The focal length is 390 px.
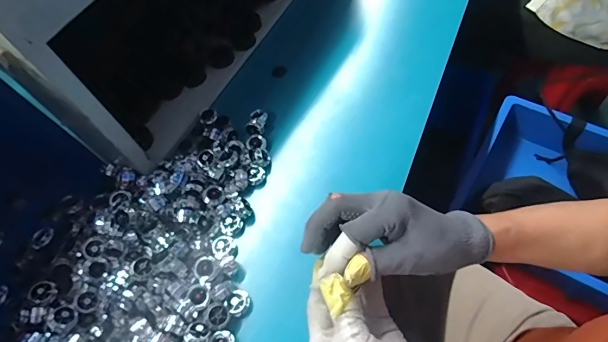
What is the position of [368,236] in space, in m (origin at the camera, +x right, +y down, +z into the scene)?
(0.056, 0.056, 0.332)

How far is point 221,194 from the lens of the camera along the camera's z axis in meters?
0.472

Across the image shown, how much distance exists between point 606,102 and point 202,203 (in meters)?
1.504

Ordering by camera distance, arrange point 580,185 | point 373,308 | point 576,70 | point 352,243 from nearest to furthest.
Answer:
point 352,243
point 373,308
point 580,185
point 576,70

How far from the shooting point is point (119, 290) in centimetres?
42.0

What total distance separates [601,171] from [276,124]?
581 mm

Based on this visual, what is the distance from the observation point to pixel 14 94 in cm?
41.8

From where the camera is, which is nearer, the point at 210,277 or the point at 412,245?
the point at 412,245

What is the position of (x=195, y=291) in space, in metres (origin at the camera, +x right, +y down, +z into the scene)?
(-0.110, 0.124, 0.415)

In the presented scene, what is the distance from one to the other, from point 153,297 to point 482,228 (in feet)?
1.090

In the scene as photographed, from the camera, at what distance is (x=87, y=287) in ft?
1.407

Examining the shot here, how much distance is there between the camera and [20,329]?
1.348ft

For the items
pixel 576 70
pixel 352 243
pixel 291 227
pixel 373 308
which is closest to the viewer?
pixel 352 243

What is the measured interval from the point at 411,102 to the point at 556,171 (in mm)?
433

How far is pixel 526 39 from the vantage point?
33.32 inches

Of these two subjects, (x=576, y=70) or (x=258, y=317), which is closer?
(x=258, y=317)

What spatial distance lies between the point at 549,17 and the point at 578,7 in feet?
0.181

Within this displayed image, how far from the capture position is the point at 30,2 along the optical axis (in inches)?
12.79

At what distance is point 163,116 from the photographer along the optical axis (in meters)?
0.561

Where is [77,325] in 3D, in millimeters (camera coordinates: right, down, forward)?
(-228, 157, 417)

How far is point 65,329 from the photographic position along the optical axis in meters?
0.410

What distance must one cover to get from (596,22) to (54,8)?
92.0 centimetres

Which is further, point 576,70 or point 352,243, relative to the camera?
point 576,70
